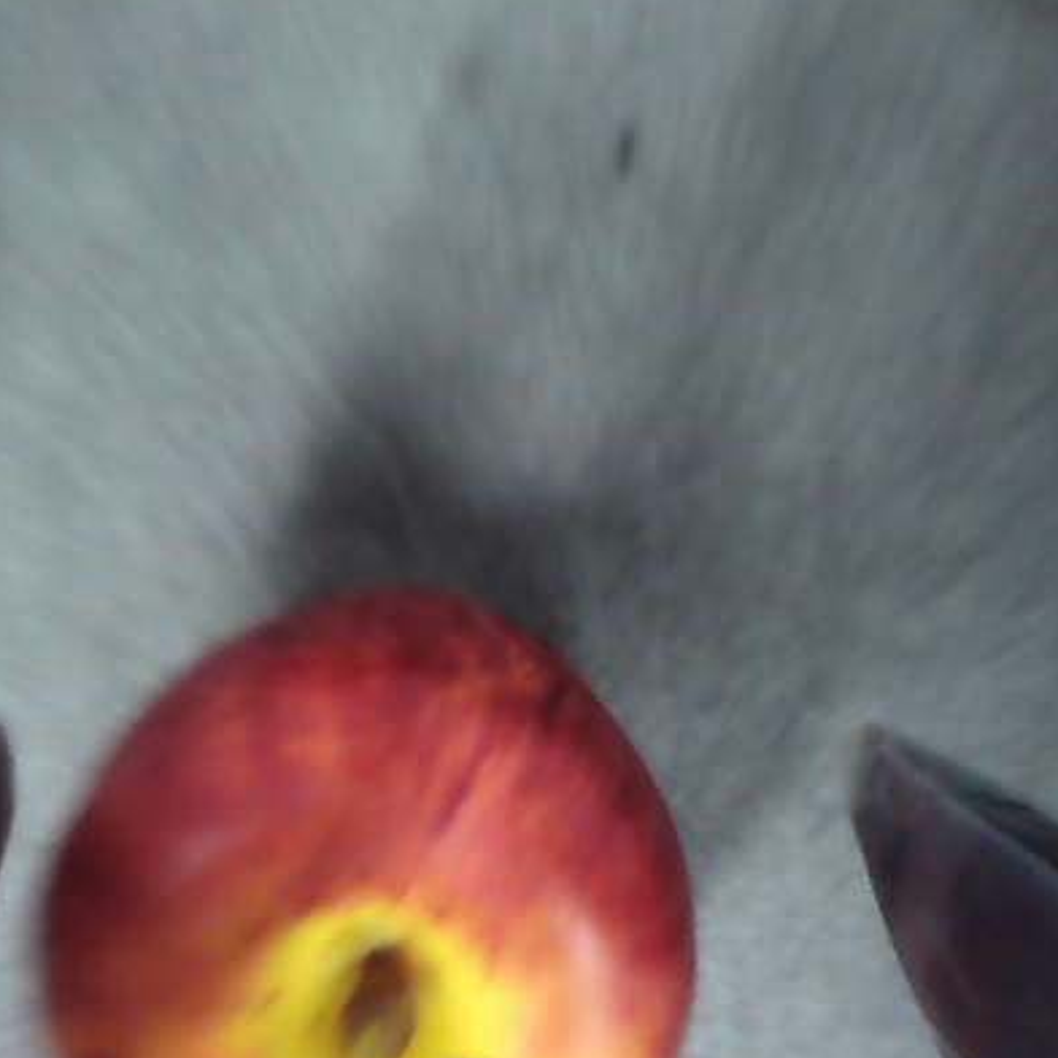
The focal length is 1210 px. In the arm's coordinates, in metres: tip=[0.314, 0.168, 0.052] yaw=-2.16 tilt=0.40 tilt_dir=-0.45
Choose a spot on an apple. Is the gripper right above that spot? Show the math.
Apple: at (373, 865)
Spot straight below the gripper: (438, 761)
Gap right in the picture ≈ -0.004 m
Gap up in the picture ≈ -0.005 m
Picture right, in the arm's axes = (cos(yaw), sin(yaw)) = (cos(-2.16), sin(-2.16)) = (-0.556, -0.831)
Picture up, in the arm's axes = (-sin(yaw), cos(yaw)) = (0.831, -0.556)
Move = gap right × picture right + gap up × picture up = -0.004 × (-0.556, -0.831) + (-0.005) × (0.831, -0.556) = (-0.002, 0.006) m
Goal = tip + move = (0.314, 0.168) + (-0.002, 0.006) = (0.312, 0.174) m
Length of the move = √((-0.002)² + 0.006²) = 0.006 m
Lined up (within 0.02 m)? 0.006 < 0.02, so yes
